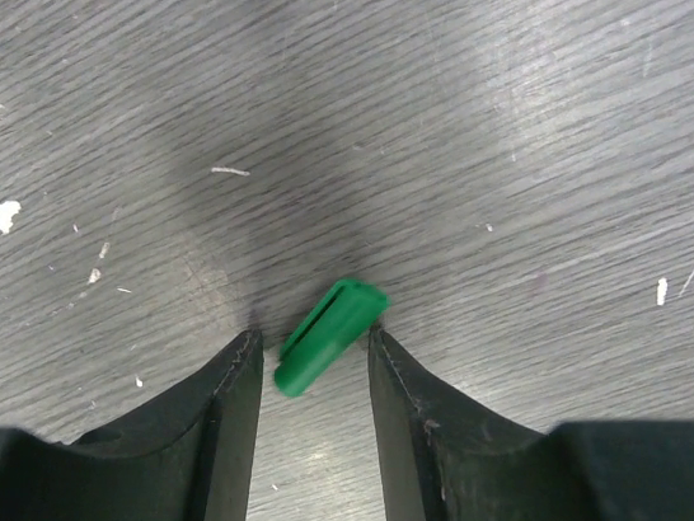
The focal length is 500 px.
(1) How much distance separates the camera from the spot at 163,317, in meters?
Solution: 0.145 m
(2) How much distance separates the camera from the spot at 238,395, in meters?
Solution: 0.104 m
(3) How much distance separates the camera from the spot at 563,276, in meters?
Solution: 0.142 m
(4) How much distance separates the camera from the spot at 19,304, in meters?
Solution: 0.143 m
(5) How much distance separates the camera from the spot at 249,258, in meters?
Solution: 0.139 m
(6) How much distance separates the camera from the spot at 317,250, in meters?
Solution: 0.138 m
